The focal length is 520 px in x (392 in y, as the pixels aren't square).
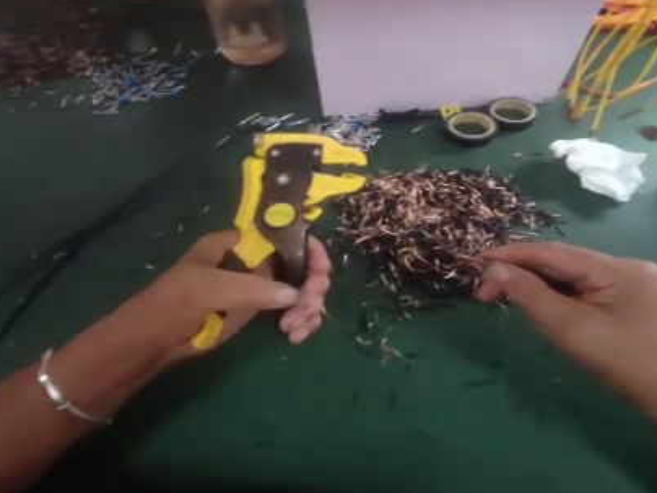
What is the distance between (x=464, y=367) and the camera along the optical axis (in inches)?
15.04

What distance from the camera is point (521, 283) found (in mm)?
290

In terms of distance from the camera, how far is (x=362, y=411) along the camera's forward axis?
1.239ft

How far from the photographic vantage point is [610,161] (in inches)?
17.26

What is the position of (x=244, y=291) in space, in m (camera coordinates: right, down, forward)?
(-0.046, 0.030, 0.293)

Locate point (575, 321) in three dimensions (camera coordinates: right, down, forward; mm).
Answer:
(119, 45, 264)

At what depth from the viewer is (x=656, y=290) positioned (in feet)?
0.83

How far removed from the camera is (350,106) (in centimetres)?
50.0

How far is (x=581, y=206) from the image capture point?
1.447ft

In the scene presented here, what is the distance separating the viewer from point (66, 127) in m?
0.53

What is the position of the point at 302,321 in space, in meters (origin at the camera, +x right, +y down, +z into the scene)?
(-0.015, 0.056, 0.325)

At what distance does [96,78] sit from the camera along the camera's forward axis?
1.868ft

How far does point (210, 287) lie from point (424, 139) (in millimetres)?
303
